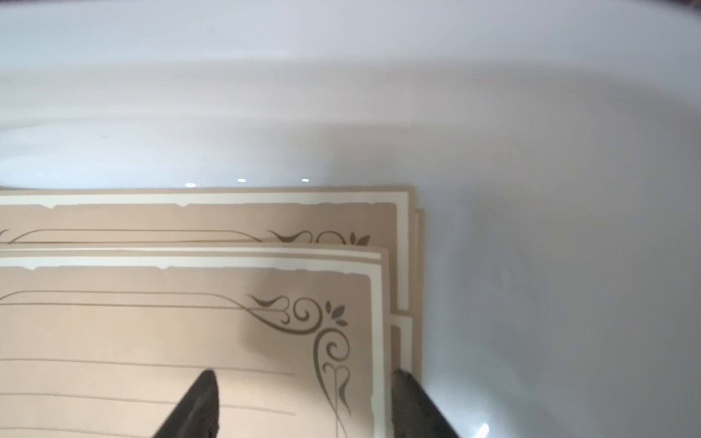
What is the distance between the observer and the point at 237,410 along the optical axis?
0.363 ft

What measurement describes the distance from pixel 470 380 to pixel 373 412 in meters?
0.031

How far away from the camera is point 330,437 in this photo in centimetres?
11.0

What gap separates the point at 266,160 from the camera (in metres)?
0.104

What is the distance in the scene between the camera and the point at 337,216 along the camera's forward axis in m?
0.106

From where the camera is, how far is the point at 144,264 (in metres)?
0.107

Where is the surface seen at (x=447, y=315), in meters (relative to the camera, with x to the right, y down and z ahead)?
(0.028, 0.027, 0.110)

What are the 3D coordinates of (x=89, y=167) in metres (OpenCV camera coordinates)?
(-0.090, -0.016, 0.102)

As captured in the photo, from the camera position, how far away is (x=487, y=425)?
0.117 meters

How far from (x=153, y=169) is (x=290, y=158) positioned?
0.047 m

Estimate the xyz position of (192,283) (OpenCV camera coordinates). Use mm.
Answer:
(-53, 20, 107)

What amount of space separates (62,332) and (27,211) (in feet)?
0.138

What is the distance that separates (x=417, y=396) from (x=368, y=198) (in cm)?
5.0

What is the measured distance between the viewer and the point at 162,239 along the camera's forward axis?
0.348ft

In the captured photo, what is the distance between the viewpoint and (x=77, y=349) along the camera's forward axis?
0.357ft

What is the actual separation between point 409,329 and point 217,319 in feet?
0.203

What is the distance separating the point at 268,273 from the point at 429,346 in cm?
5.4

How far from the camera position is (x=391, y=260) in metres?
0.108
